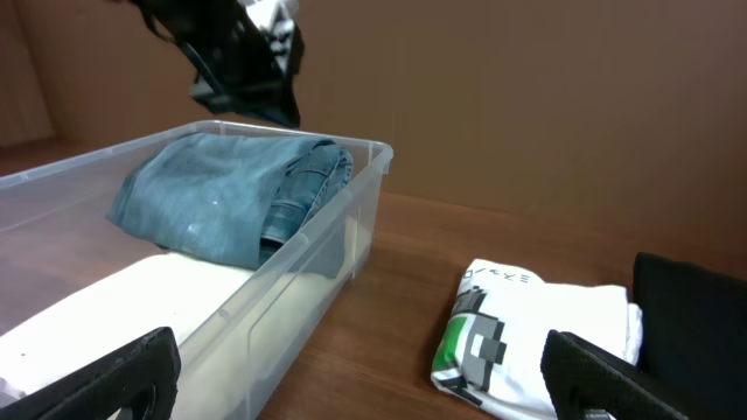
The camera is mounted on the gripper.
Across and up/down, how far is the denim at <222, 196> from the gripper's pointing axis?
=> left by 0.148 m, down by 0.073 m
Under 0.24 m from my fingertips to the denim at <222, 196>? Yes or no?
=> no
